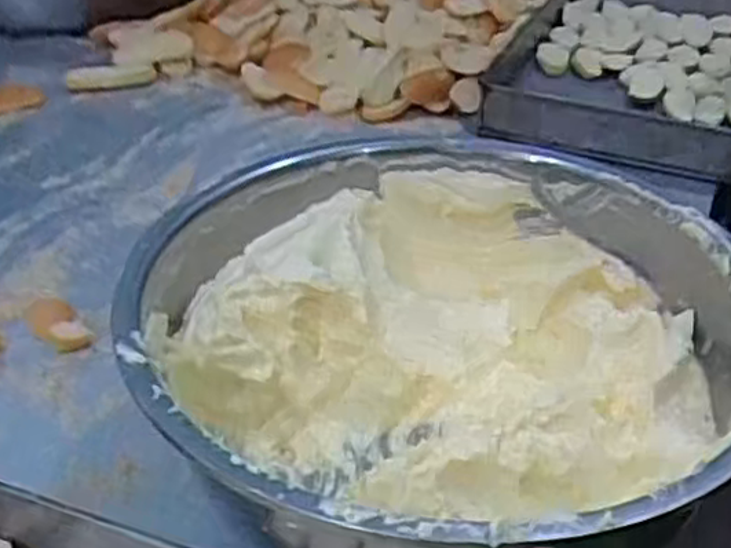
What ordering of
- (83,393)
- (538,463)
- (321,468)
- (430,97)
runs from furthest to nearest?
1. (430,97)
2. (83,393)
3. (321,468)
4. (538,463)

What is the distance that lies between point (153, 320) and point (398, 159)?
240 millimetres

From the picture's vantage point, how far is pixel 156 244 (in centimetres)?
52.1

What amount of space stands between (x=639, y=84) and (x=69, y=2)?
30.88 inches

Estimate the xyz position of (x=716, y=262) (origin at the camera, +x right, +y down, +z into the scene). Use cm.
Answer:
(22.7, -0.8, 53.7)

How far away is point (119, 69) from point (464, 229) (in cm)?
60.7

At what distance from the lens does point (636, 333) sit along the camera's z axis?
569 millimetres

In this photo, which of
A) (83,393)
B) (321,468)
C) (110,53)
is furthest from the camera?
(110,53)

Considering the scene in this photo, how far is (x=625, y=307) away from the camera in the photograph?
23.50 inches

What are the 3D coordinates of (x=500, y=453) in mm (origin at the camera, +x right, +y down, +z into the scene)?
(77, 103, 484)

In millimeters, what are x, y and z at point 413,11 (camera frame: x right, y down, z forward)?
(69, -367, 1220)

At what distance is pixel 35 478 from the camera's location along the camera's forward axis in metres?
0.563

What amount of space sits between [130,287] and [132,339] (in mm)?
43

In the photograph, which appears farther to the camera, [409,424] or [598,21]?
[598,21]

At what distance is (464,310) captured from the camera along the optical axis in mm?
652

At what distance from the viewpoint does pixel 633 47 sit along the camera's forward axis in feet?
3.909

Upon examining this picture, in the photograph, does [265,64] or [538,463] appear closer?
[538,463]

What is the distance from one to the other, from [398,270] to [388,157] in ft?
0.283

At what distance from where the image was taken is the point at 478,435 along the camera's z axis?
0.488 meters

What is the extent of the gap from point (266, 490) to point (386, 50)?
872mm

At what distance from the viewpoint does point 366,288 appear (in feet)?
1.939

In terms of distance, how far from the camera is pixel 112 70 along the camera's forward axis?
1.095 metres

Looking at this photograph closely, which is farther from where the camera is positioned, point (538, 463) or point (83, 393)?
point (83, 393)
